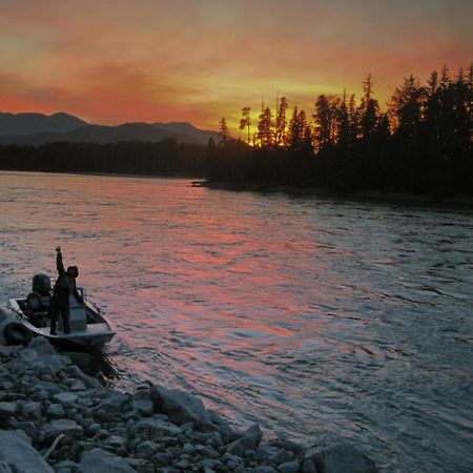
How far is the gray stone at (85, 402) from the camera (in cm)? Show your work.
Opposite edges: (76, 402), (93, 402)
Real size ≈ 27.8 cm
Size in the image = 93 − 76 = 17 px
Focal length ≈ 530 px
Distance = focal length × real size / size in the image = 530 × 27.8 / 17 = 866.7 cm
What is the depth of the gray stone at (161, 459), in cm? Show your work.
Opposite edges: (151, 459), (169, 459)
Real size ≈ 23.1 cm
Size in the image = 169 − 151 = 18 px
Distance = focal length × real size / size in the image = 530 × 23.1 / 18 = 680.2 cm
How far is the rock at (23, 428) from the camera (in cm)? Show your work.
Opposite edges: (9, 421), (38, 436)
Real size ≈ 42.1 cm
Size in the image = √((38 − 9)² + (436 − 421)²) = 33 px
Distance = focal length × real size / size in the image = 530 × 42.1 / 33 = 676.2 cm
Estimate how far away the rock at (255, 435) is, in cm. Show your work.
Opposite edges: (248, 427), (261, 440)
Real size ≈ 29.7 cm
Size in the image = √((261 − 248)² + (440 − 427)²) = 18 px
Distance = focal length × real size / size in the image = 530 × 29.7 / 18 = 874.5 cm
